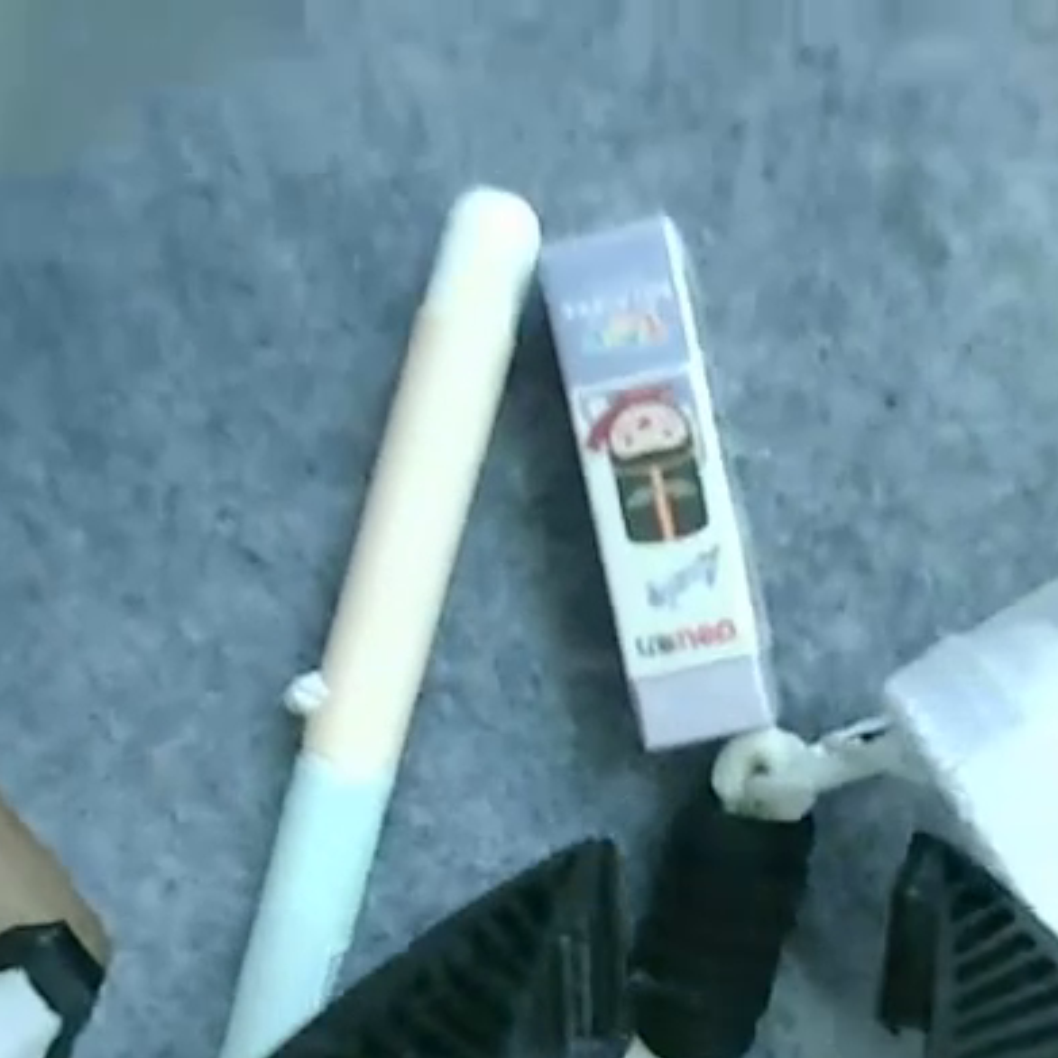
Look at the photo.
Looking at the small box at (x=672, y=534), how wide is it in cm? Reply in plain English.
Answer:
The small box at (x=672, y=534) has a width of 1.6 centimetres.
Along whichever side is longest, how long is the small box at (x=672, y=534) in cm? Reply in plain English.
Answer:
The length of the small box at (x=672, y=534) is about 6.0 centimetres.
